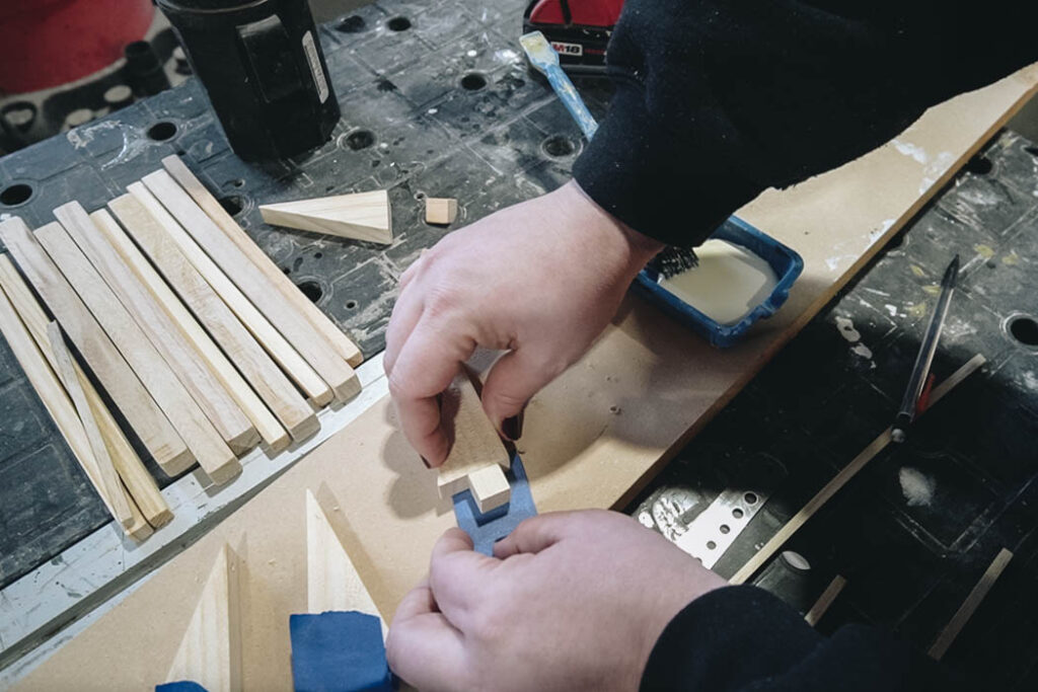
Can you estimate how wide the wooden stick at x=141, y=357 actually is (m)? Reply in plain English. Side to side, the width of the wooden stick at x=141, y=357 is about 0.017m.
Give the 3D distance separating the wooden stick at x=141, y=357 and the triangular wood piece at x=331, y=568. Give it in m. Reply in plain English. Between the wooden stick at x=141, y=357 and the triangular wood piece at x=331, y=568, the distance is 0.170m.
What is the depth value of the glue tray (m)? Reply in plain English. The distance between the camera and the glue tray comes out to 0.459m.
